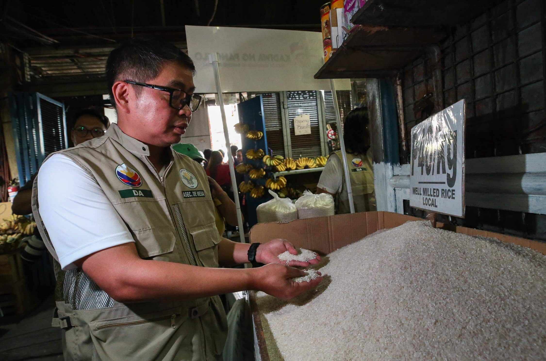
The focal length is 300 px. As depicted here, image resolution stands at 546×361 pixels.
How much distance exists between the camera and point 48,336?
281 cm

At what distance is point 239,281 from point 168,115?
1.82 feet

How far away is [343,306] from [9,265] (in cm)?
391

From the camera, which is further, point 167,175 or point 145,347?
point 167,175

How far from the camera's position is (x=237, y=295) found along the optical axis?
173cm

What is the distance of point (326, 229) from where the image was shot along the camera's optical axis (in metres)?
1.32

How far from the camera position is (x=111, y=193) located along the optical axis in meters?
0.78

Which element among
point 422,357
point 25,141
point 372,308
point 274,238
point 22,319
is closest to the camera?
point 422,357

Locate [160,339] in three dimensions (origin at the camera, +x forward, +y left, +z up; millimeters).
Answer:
(815, 307, -434)

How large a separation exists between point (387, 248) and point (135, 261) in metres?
0.70

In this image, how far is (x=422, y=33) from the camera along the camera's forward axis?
110cm

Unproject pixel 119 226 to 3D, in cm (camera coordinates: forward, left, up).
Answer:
(72, 37, -11)

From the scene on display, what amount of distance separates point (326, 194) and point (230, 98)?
5.35m

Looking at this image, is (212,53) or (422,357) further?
(212,53)

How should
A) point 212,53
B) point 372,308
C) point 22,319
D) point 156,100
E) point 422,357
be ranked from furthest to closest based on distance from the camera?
point 22,319 > point 212,53 > point 156,100 > point 372,308 > point 422,357

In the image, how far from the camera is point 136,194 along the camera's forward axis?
0.84m

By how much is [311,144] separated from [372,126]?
3127 mm

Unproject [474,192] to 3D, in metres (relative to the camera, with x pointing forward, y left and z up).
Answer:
(1.06, -0.71, -0.04)

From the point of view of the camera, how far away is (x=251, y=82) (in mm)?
1885

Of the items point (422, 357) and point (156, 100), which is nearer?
point (422, 357)

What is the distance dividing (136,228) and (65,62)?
19.8 feet

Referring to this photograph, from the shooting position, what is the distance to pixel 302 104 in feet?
15.8

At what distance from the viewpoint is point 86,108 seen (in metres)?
2.16
